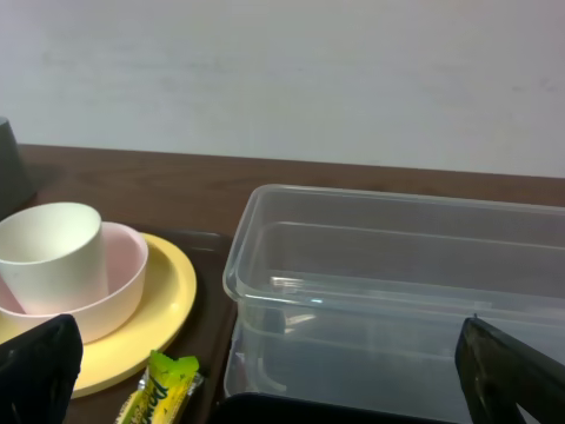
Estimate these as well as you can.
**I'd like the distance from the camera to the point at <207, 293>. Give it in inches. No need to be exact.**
approx. 14 in

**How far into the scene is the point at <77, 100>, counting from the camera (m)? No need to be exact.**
approx. 0.60 m

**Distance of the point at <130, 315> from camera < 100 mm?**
no

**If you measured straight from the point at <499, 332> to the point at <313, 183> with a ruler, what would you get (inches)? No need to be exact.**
approx. 19 in

